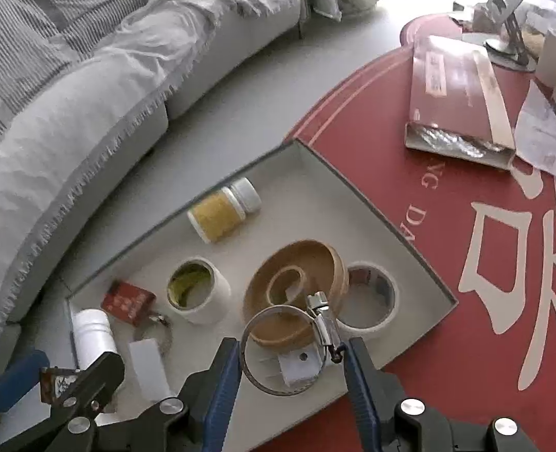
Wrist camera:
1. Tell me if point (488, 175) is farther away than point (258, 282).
Yes
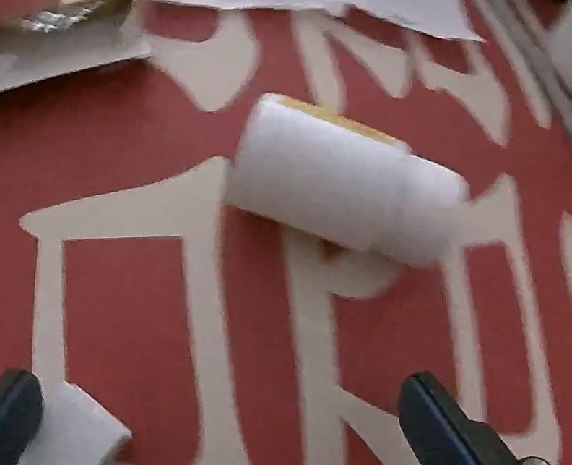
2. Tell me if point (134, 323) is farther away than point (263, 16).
No
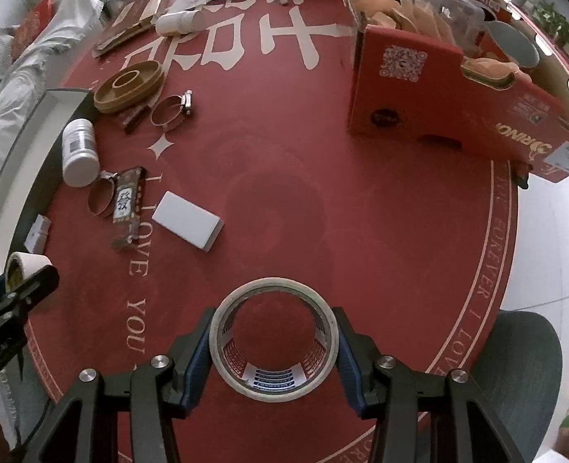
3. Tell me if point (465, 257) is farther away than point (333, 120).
No
